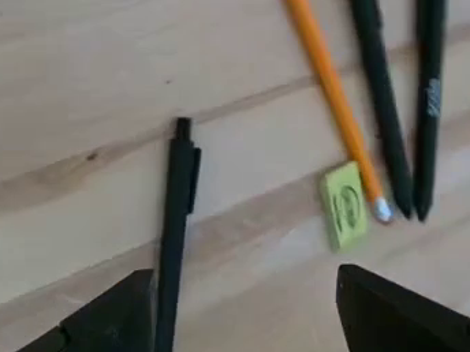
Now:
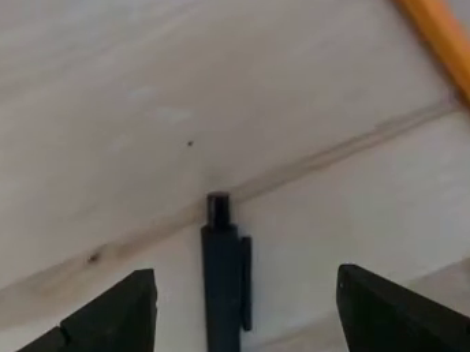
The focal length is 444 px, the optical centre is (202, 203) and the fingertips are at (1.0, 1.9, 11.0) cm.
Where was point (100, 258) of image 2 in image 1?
[96, 157]
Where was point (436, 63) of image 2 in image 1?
[307, 55]
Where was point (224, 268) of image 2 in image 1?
[182, 169]
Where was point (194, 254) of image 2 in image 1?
[162, 158]
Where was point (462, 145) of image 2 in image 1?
[315, 106]
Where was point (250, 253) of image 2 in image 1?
[199, 160]
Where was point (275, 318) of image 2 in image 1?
[206, 205]
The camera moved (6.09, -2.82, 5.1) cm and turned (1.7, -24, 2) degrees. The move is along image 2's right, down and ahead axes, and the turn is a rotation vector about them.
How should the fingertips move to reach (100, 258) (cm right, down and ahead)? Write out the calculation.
Same point in image 1: (96, 157)
Lens distortion: small
Without the rotation = (96, 157) rotated by (-1.7, 24, -2) degrees = (284, 171)
Disparity in x = 284 - 100 = 184 px
Pixels from centre = 284 - 202 = 82 px
Depth = (focal length · move right - pixels from centre · move ahead) / disparity = (444 · 6.09 - 82 · 5.1) / 184 = (2703.96 - 418.2) / 184 = 2285.76 / 184 = 12.4 cm
Right of the camera = (x - centre x) · depth / focal length = (100 - 202) · 12.4 / 444 = -2.8 cm
Down from the camera = (y - centre y) · depth / focal length = (258 - 203) · 12.4 / 444 = 1.5 cm
From the fingertips = (right, down, depth) - fingertips = (-2.8, 1.5, 12.4) - (1.0, 1.9, 11.0) = (-3.8, -0.4, 1.4) cm
If I closed now, would that point be between the fingertips? maybe
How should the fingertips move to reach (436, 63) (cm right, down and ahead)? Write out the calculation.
Same point in image 1: (307, 55)
Lens distortion: small
Without the rotation = (307, 55) rotated by (-1.7, 24, -2) degrees = (531, 31)
Disparity in x = 531 - 436 = 95 px
Pixels from centre = 531 - 202 = 329 px
Depth = (focal length · move right - pixels from centre · move ahead) / disparity = (444 · 6.09 - 329 · 5.1) / 95 = (2703.96 - 1677.9) / 95 = 1026.06 / 95 = 10.8 cm
Right of the camera = (x - centre x) · depth / focal length = (436 - 202) · 10.8 / 444 = 5.7 cm
Down from the camera = (y - centre y) · depth / focal length = (63 - 203) · 10.8 / 444 = -3.4 cm
From the fingertips = (right, down, depth) - fingertips = (5.7, -3.4, 10.8) - (1.0, 1.9, 11.0) = (4.7, -5.3, -0.2) cm
If I closed now, would that point be between the fingertips? no
